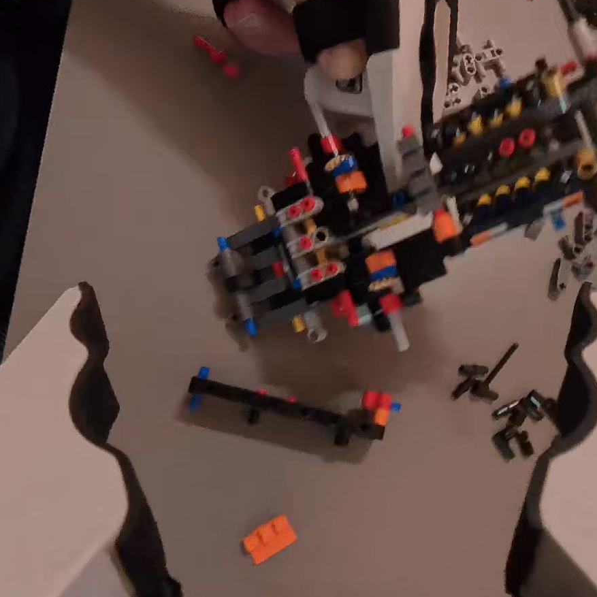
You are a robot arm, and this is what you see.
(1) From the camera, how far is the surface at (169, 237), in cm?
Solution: 32.1 cm
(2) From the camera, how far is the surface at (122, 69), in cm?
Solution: 34.4 cm
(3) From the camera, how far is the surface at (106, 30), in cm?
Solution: 34.9 cm
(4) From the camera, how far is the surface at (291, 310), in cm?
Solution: 27.3 cm
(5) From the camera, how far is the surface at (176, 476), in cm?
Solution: 28.8 cm
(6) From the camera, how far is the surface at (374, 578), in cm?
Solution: 28.4 cm
